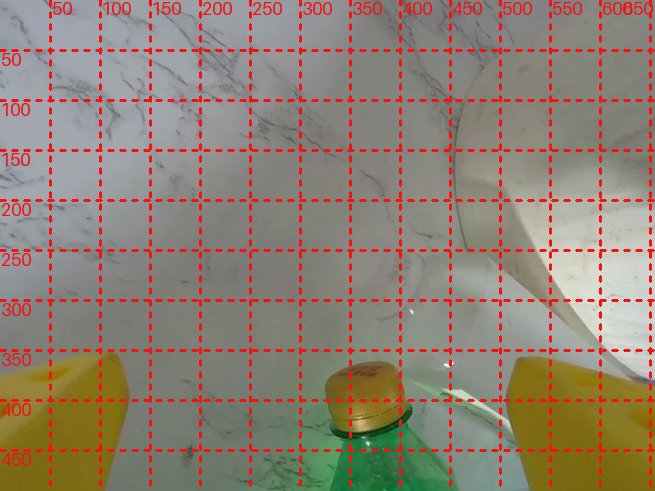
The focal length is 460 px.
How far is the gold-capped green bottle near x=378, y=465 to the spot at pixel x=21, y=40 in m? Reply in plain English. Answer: My estimate is 0.201 m.
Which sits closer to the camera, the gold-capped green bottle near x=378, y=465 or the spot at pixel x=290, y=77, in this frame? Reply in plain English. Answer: The closer one is the gold-capped green bottle near x=378, y=465.
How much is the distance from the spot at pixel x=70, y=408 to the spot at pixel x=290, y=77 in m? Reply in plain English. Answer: I get 0.178 m.
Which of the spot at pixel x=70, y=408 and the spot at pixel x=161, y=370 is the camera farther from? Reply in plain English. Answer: The spot at pixel x=161, y=370 is deeper.
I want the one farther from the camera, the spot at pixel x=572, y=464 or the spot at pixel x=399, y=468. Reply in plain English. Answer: The spot at pixel x=399, y=468, by depth.
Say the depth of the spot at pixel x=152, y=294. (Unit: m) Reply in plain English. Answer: I'd say 0.171 m.
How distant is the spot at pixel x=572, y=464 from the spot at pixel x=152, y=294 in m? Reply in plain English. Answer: It comes to 0.144 m.
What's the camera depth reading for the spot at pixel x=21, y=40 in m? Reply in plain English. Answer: About 0.156 m.
